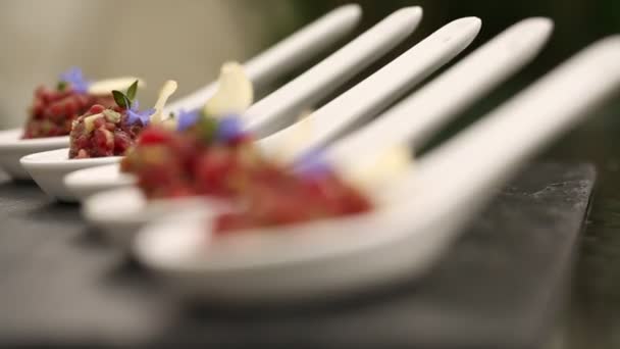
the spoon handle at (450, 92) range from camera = 39.1 centimeters
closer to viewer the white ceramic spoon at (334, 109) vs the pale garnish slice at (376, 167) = The pale garnish slice
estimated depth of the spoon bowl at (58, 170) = 47.7 centimeters
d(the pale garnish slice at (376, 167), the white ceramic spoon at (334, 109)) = 10.1 centimeters
